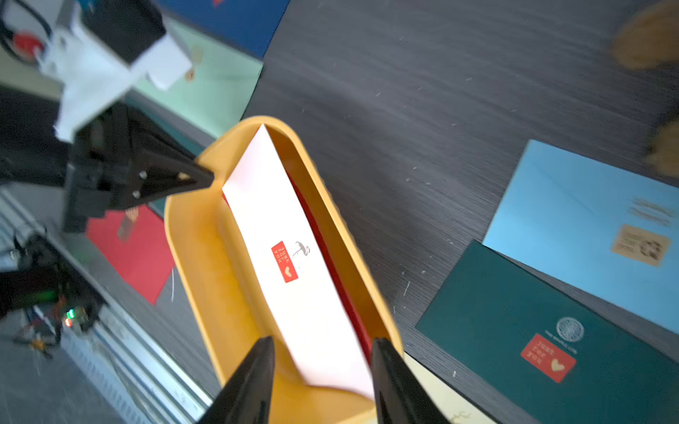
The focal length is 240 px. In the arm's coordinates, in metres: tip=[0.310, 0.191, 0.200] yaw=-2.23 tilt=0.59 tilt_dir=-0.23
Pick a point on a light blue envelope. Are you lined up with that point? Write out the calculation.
Light blue envelope: pixel (587, 219)
Going straight down, the gripper lands at: (374, 272)
Offset right in the image ~ 0.200 m
Offset up in the image ~ 0.057 m
Image right, in the arm's axes = (cos(yaw), sin(yaw)) = (cos(-2.23), sin(-2.23)) = (-0.612, -0.790)
Image up, in the arm's axes = (-sin(yaw), cos(yaw)) = (0.790, -0.612)
Move = offset right * image right + offset up * image up = 0.200 * (-0.612, -0.790) + 0.057 * (0.790, -0.612) = (-0.077, -0.193) m
Target = tip + move = (0.310, 0.191) + (-0.077, -0.193) = (0.233, -0.002) m
Length of the move = sqrt((-0.077)**2 + (-0.193)**2) = 0.208 m
Lined up (within 0.02 m)? 0.208 >= 0.02, so no
